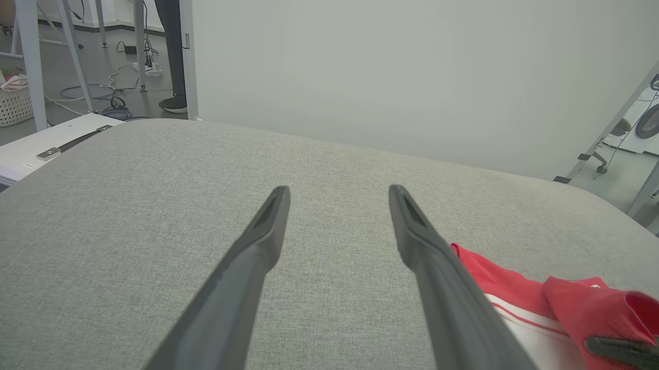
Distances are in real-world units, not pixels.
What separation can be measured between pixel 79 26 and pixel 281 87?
110.28 inches

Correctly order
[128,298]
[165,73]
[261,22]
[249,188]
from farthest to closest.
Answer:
[165,73]
[261,22]
[249,188]
[128,298]

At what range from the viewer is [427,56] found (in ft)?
2.01

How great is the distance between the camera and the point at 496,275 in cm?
24.8

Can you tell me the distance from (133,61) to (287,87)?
74.23 inches

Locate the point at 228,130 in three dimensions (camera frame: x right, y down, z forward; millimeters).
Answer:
(-181, -83, 450)

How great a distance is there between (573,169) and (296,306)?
102.6 centimetres

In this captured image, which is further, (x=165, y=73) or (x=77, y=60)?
(x=165, y=73)

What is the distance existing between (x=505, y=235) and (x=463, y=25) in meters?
0.50

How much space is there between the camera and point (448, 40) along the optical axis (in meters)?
0.59

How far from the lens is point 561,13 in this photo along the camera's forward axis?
1.803ft

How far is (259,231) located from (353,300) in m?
0.17

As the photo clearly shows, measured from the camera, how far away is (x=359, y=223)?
29.6cm

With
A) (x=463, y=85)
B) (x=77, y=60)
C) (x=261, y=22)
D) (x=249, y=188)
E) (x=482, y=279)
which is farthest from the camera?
(x=77, y=60)

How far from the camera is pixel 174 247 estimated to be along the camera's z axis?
22.8 cm

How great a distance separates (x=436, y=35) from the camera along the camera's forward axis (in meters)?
0.58

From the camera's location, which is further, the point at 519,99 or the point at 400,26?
the point at 519,99

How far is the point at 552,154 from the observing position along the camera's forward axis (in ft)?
2.51

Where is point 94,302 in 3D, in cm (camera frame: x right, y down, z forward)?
(-17.7, 9.6, 17.9)

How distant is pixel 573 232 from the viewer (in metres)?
0.38

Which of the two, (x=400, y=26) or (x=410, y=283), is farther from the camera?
(x=400, y=26)

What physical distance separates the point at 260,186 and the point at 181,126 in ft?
0.75

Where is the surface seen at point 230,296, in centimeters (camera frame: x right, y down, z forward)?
(-2.5, 3.0, 6.2)
